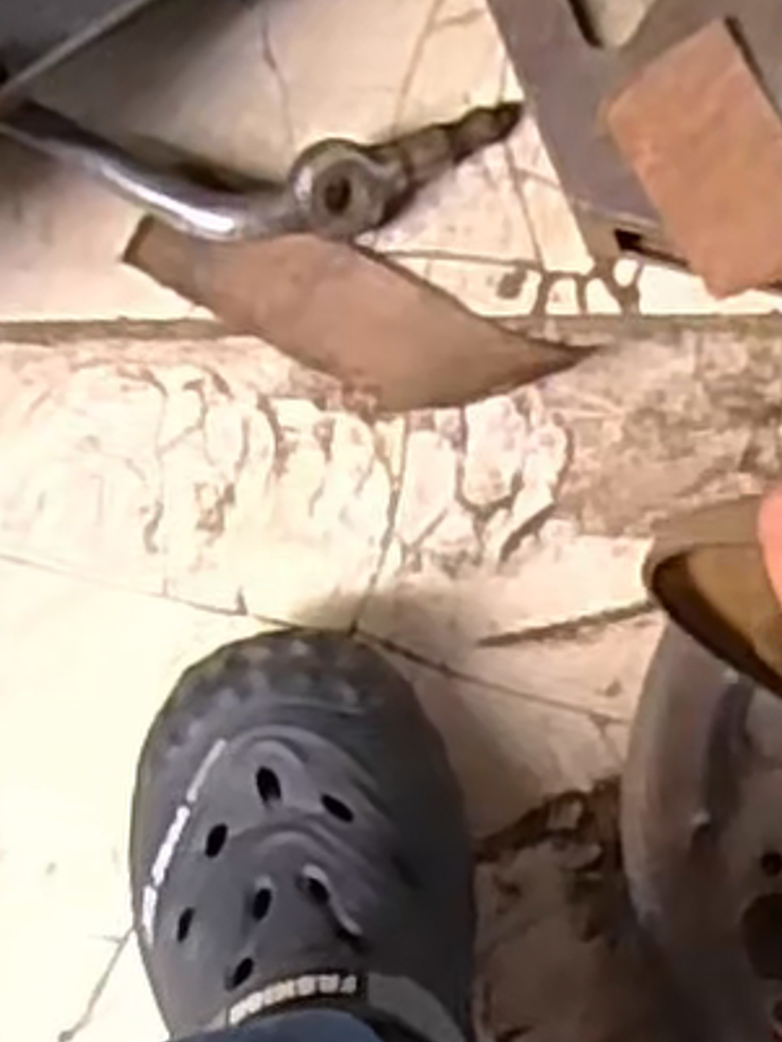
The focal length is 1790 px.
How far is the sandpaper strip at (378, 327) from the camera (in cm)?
68.8
